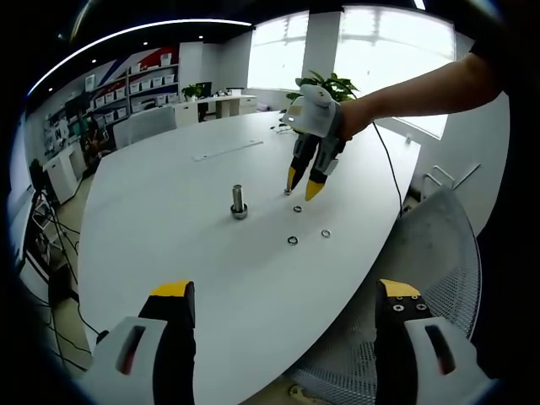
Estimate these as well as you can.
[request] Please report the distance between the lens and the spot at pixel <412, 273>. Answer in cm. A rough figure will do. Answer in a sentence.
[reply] Seen from the camera, the spot at pixel <412, 273> lies at a depth of 25 centimetres.
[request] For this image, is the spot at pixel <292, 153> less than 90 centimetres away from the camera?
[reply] Yes.
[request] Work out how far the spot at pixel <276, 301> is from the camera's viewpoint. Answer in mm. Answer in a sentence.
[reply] From the viewpoint of this photo, the spot at pixel <276, 301> is 222 millimetres away.
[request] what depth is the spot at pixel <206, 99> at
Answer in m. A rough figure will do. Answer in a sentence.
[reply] The distance from the camera to the spot at pixel <206, 99> is 2.33 metres.
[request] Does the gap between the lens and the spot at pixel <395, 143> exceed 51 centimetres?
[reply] Yes.
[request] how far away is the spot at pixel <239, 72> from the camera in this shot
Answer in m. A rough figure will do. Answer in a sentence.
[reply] From the lens, the spot at pixel <239, 72> is about 3.28 metres away.
